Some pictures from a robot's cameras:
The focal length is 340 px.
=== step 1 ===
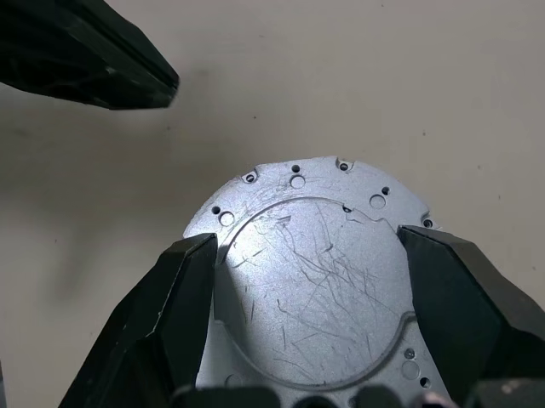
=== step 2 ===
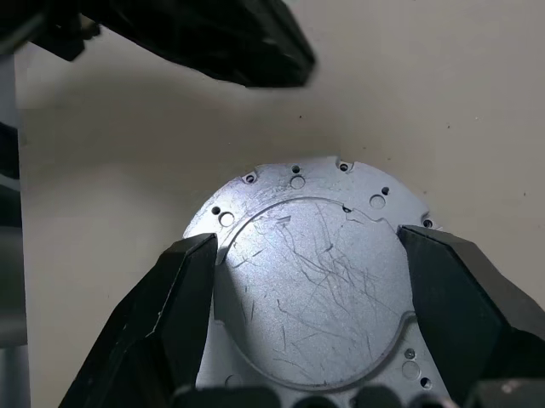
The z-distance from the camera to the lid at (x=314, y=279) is 9.7cm.
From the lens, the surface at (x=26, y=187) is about 14.0cm away.
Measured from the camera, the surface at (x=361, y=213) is 10.2cm away.
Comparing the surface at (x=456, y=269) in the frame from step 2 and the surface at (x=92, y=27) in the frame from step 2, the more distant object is the surface at (x=92, y=27) in the frame from step 2.
